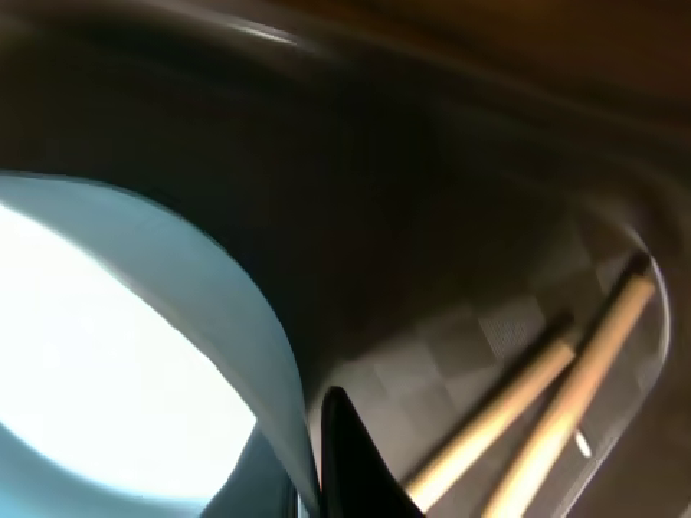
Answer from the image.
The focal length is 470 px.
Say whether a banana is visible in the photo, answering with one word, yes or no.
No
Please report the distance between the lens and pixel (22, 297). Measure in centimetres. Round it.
10 cm
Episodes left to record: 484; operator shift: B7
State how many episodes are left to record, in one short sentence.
There are 484 episodes left to record.
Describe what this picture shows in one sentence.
A close-up view shows a light blue, round-rimmed container with a bright white inside next to two thin tan sticks lying on a dark brown tray with a checkered pattern, with dark pointed gripper tips at the bottom edge.
